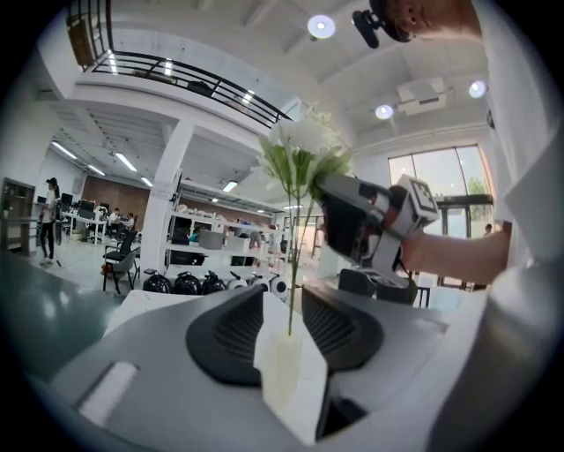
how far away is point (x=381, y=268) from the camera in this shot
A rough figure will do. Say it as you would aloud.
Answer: thirteen centimetres
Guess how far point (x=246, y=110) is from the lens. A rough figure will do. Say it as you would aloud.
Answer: two hundred twelve centimetres
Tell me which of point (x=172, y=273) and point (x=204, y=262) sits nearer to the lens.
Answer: point (x=172, y=273)
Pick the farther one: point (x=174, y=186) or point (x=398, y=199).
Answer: point (x=174, y=186)
